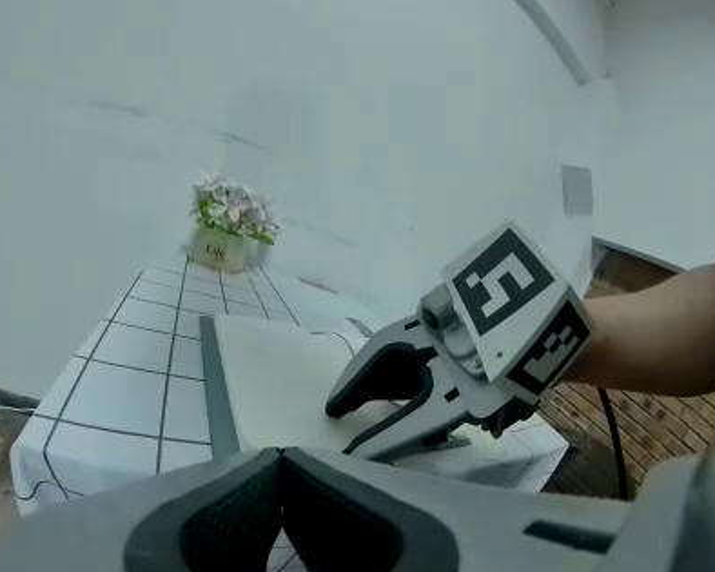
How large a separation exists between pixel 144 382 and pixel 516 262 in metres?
0.27

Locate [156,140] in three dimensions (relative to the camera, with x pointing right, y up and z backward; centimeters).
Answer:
(-44.7, 36.7, -50.2)

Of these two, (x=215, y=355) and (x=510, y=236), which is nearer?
(x=510, y=236)

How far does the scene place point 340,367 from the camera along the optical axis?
352 millimetres

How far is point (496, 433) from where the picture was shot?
18.4cm

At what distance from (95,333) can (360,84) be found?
836mm

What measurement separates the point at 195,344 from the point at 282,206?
0.53 meters

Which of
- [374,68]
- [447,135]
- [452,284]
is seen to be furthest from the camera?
[447,135]

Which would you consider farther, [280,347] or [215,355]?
[280,347]

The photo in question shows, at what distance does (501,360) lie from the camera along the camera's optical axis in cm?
14.6

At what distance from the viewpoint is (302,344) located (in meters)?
0.37

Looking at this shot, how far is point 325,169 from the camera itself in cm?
72.3

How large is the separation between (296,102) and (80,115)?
54.3cm

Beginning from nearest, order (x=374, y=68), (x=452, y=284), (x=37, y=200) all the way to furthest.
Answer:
(x=452, y=284), (x=37, y=200), (x=374, y=68)

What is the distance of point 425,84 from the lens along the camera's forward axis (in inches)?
30.79

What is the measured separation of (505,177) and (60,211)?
144.1cm

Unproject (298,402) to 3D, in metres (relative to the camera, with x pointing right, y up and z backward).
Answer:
(-0.052, -0.110, -0.241)

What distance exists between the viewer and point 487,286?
174 millimetres

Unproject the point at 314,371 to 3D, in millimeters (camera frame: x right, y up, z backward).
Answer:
(-47, -101, -312)

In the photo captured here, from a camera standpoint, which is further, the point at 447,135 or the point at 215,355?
the point at 447,135

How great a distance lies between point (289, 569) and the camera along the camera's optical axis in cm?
19.7

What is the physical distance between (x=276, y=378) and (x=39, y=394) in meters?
0.96

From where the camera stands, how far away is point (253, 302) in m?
0.43
